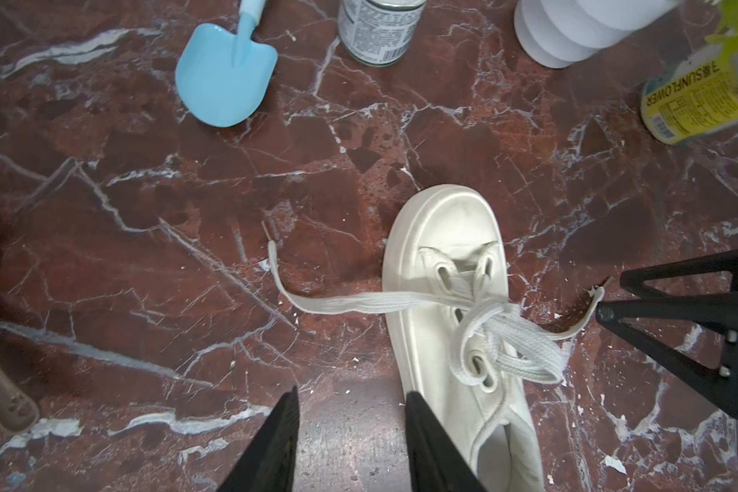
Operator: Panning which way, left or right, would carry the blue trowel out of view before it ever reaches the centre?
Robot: Right
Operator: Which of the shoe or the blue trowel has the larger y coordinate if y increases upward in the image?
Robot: The blue trowel
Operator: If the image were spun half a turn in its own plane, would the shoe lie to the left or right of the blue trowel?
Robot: Left
